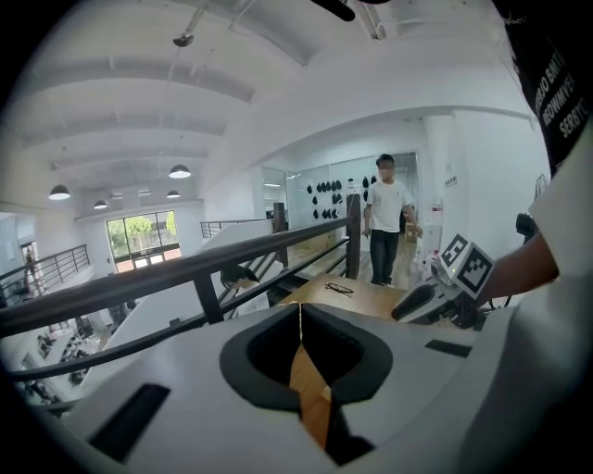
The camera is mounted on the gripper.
how far away is the surface at (x=292, y=308) from the camera in this shot
Give it in cm.
That's 10 cm.
Find the distance between the surface at (x=275, y=271) and the camera. Give it in cm.
Close to 254 cm.
what's the real distance the surface at (x=420, y=247) to the surface at (x=404, y=283)
Give it in cm.
Roughly 107 cm in a straight line.
